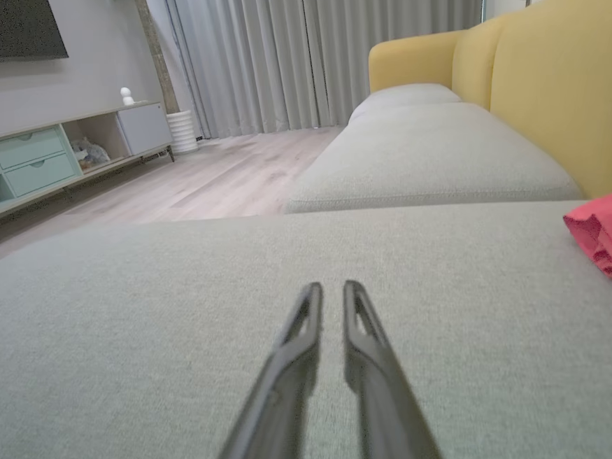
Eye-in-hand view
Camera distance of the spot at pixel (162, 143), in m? Looks like 2.982 m.
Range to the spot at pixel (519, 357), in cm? Roughly 19.2 cm.
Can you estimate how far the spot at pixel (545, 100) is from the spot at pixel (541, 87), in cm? Around 6.0 cm.
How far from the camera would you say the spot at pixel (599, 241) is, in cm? Roughly 26.2 cm from the viewpoint.
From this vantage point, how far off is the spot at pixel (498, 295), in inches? The depth is 9.6 in.
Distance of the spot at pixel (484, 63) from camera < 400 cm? yes
